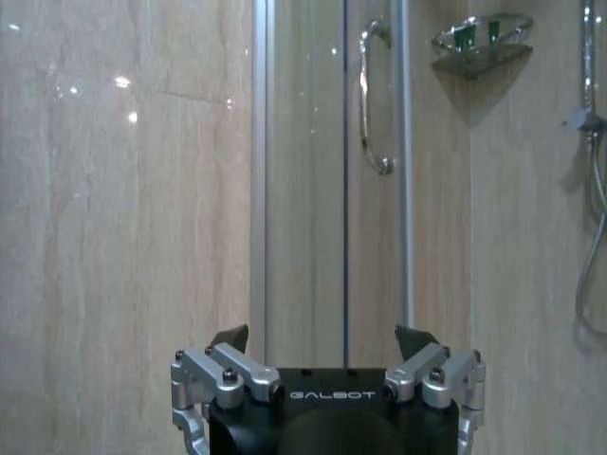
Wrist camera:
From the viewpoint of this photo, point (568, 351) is 907 mm away.
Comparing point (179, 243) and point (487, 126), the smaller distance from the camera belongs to point (179, 243).
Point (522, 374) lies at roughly 1010 mm from the camera.
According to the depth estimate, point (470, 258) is 1182 mm from the camera.
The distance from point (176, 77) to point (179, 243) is 297 mm.
